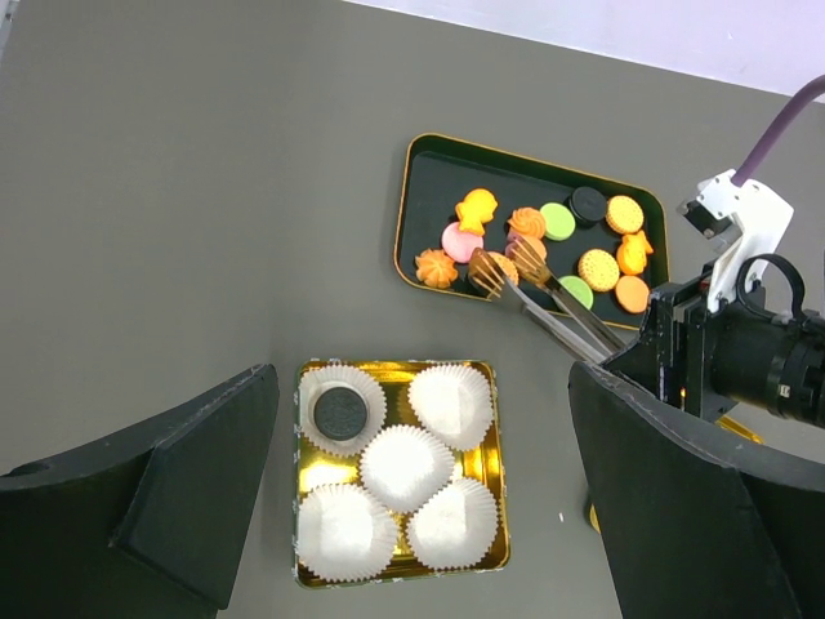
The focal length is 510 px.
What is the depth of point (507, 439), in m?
0.482
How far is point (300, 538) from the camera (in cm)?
38.5
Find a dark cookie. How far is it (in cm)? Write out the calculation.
Position in the image: (339, 410)
Opposite edges: (319, 399), (363, 429)
Span in pixels = sqrt((363 - 319)^2 + (429 - 399)^2) = 53 px
Real span ≈ 4.5 cm
Distance from the camera = focal length * real span / span in pixels = 510 * 4.5 / 53 = 43.3 cm
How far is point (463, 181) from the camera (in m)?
0.561
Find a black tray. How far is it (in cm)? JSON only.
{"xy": [424, 169], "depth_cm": 55.4}
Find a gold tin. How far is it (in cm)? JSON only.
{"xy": [499, 515], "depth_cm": 42.2}
